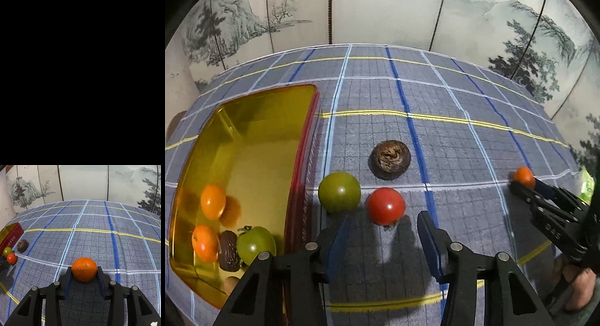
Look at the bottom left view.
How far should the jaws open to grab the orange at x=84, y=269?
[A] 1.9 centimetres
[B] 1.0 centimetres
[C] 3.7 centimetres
[C] 3.7 centimetres
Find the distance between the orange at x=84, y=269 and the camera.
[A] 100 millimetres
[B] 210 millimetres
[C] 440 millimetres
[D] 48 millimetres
[A] 100 millimetres
